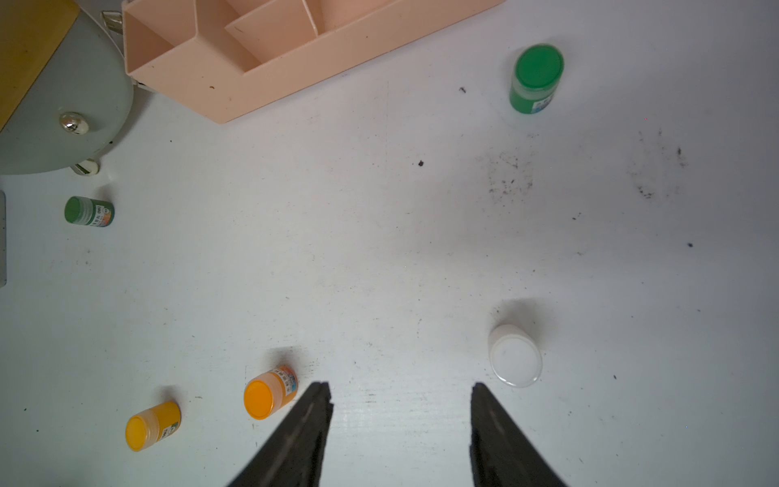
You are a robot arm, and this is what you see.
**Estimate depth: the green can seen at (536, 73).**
Approximately 20 centimeters

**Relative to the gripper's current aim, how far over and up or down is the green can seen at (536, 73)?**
10 centimeters right and 10 centimeters up

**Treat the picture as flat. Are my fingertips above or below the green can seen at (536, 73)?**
Below

